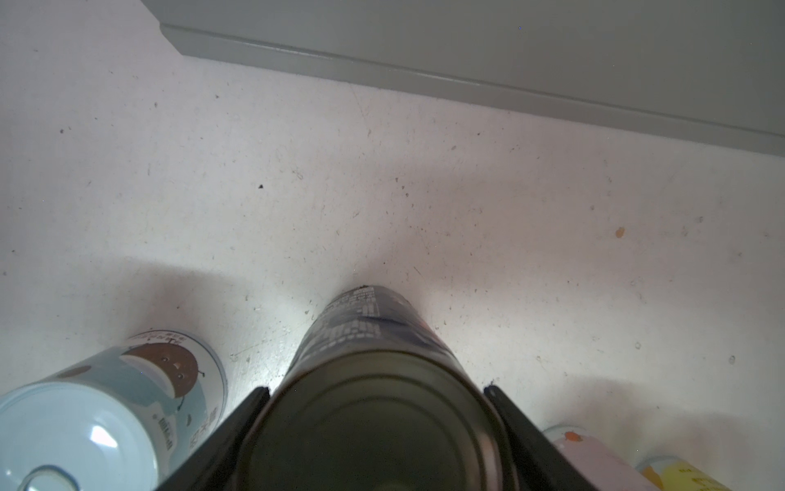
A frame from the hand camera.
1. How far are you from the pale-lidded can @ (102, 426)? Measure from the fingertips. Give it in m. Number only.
0.112
